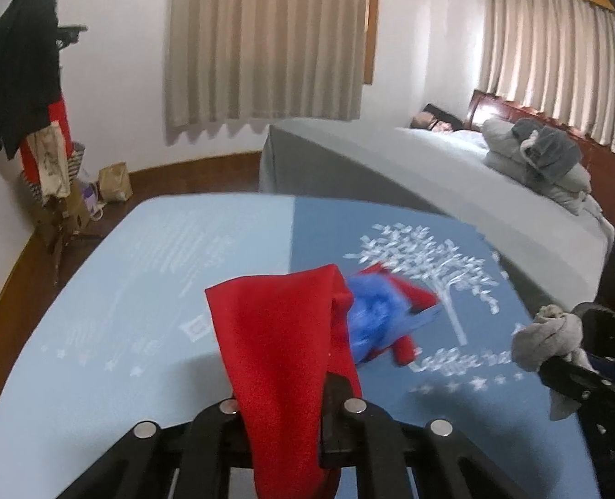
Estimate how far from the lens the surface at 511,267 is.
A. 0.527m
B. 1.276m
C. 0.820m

A. 0.527m

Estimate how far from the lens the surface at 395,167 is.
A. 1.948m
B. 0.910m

B. 0.910m

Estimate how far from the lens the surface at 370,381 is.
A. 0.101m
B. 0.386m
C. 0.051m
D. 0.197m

D. 0.197m

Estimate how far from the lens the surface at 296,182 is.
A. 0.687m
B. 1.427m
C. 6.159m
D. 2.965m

B. 1.427m

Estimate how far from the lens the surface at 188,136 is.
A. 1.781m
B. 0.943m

A. 1.781m

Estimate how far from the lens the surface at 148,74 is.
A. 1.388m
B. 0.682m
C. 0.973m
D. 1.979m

A. 1.388m

